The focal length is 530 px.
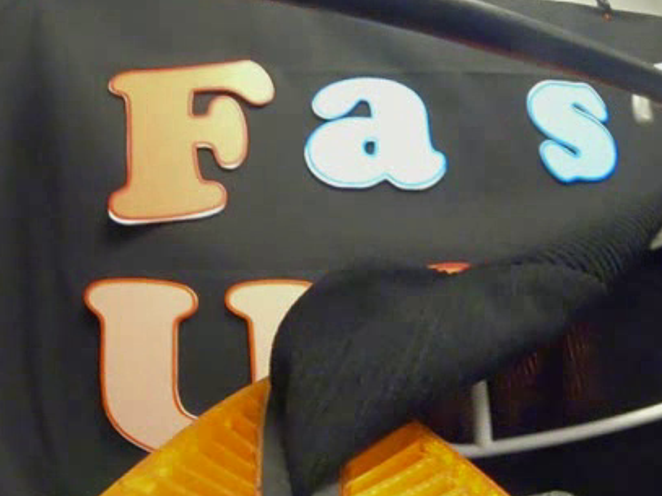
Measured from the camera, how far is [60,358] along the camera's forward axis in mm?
686

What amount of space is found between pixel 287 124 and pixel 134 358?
18.56 inches

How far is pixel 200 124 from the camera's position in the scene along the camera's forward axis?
0.781m

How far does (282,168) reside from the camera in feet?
2.587

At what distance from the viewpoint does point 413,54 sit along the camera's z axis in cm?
84.6

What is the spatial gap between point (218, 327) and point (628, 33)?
112.4 cm

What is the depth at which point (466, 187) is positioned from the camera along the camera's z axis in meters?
0.815

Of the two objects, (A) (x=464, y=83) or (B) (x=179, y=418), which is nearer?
(B) (x=179, y=418)

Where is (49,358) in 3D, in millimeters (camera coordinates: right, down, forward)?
(-406, 209, 683)

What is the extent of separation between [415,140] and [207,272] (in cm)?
40.3

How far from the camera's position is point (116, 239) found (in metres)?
0.731

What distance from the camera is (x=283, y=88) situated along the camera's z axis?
81.3 cm

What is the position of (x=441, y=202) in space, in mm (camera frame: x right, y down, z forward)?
(175, -77, 808)

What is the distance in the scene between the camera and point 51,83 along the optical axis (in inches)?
29.89

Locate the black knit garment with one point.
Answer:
(433, 329)

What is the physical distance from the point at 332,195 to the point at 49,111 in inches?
19.68

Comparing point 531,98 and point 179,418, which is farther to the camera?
point 531,98
